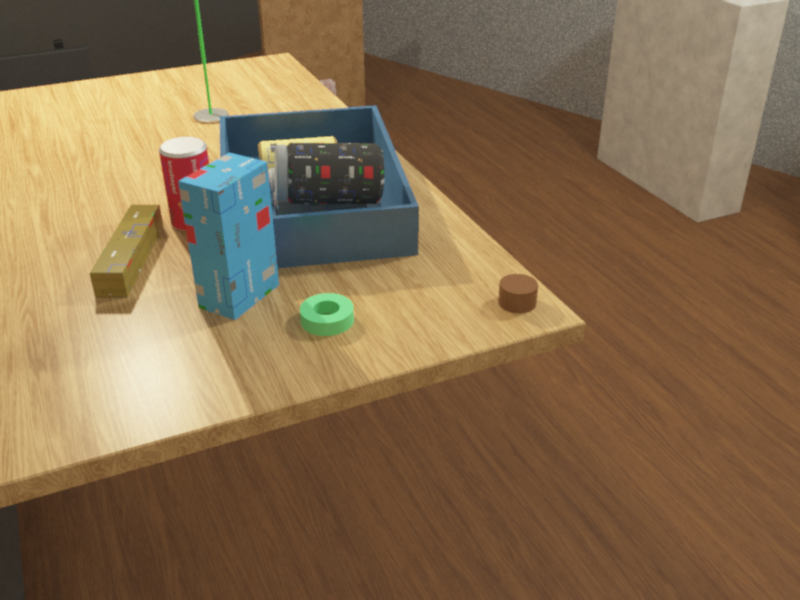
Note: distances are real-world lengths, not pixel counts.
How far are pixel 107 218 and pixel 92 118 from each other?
42.7cm

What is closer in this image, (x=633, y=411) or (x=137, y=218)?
(x=137, y=218)

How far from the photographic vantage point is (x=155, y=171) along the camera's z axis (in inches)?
55.96

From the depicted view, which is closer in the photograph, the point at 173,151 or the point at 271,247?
the point at 271,247

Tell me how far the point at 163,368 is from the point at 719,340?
71.89 inches

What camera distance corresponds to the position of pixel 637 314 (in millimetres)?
2504

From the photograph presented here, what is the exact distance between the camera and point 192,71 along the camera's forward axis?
1846 millimetres

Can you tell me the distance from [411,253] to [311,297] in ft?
0.599

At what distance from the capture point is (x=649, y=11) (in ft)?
9.669

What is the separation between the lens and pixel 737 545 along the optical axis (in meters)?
1.789

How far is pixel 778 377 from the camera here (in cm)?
225.5

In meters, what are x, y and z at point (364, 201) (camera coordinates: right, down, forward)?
(-0.049, -0.135, 1.187)

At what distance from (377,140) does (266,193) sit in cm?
42.1

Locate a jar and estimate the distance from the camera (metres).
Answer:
(329, 173), 1.149 metres

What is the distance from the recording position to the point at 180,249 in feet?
3.951

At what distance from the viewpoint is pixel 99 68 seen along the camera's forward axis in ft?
13.079

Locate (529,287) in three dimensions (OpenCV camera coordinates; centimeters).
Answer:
(15.9, -1.5, 106.3)

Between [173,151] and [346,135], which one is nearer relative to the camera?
[173,151]
